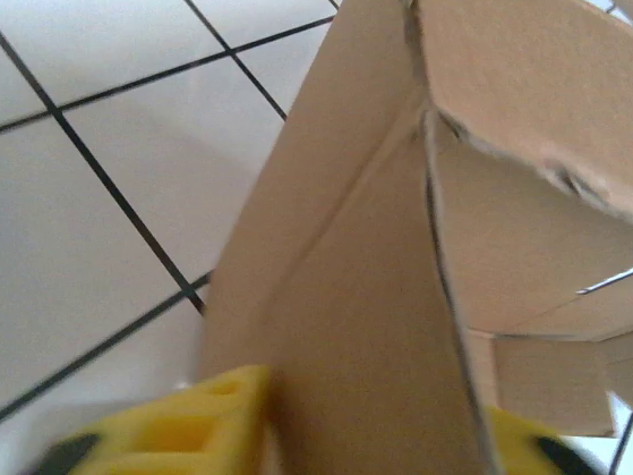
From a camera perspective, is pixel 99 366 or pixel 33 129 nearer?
pixel 99 366

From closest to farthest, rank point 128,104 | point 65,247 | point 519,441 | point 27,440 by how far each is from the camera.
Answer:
point 519,441 → point 27,440 → point 65,247 → point 128,104

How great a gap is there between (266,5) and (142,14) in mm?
80

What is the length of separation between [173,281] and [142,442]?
121mm

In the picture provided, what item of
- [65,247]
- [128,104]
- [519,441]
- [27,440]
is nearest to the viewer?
[519,441]

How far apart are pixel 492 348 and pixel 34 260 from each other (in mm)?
205

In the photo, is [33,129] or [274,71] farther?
[274,71]

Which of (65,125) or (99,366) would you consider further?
(65,125)

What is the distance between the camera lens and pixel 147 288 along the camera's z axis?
0.588ft

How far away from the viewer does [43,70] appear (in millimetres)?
199

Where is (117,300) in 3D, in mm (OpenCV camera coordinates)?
(-77, 25, 173)

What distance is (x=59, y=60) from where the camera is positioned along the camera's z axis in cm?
20.3

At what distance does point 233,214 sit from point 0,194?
9.3 centimetres

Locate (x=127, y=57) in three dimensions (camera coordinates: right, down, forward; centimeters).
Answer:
(-9.5, -9.0, 22.0)

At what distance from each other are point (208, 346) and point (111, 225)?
6.6 cm

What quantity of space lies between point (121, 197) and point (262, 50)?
0.414 feet

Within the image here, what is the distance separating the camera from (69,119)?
19.4 cm

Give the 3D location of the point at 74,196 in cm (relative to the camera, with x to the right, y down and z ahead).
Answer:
(-10.0, -1.7, 18.2)

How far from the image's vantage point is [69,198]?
0.18 metres

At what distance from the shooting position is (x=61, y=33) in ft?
0.69

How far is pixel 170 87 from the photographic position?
22.2 centimetres

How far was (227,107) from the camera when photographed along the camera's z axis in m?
0.23

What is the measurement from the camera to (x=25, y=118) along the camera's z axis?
18.7cm
